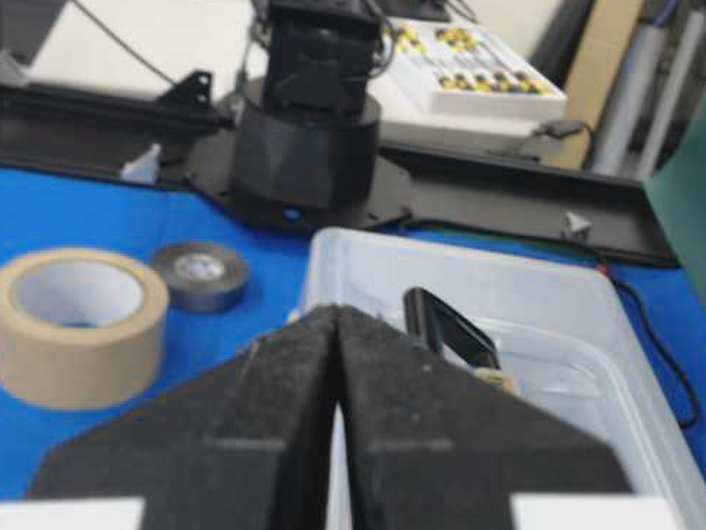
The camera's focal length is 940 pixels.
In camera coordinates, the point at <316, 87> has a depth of 703mm.
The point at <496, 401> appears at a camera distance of 102mm.
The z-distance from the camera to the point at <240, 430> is 93mm.
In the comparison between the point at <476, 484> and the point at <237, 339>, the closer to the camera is the point at <476, 484>.
